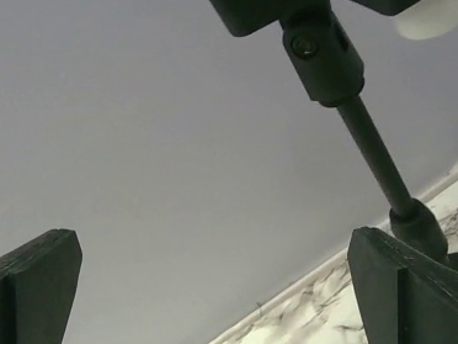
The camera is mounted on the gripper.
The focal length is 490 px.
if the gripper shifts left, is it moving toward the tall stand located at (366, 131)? no
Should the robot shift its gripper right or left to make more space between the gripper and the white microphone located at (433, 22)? left
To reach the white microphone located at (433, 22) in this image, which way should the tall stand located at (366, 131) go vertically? up
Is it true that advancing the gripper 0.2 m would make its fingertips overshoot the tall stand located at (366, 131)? yes
